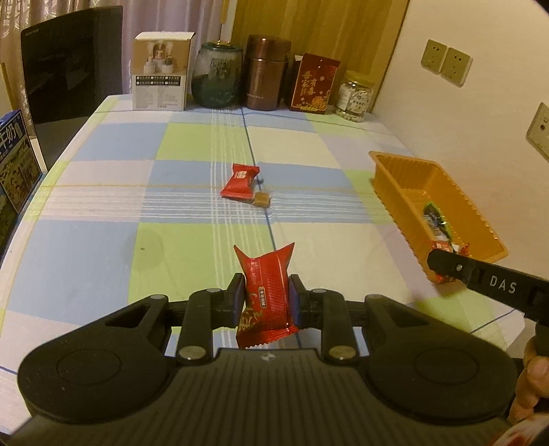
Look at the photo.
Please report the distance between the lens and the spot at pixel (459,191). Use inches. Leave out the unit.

16.2

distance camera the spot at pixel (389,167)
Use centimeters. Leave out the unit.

44.1

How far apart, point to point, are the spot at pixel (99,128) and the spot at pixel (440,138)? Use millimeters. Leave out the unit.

807

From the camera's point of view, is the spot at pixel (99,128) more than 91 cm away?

no

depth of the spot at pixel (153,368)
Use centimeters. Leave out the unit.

5.1

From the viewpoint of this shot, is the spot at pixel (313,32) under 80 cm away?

yes

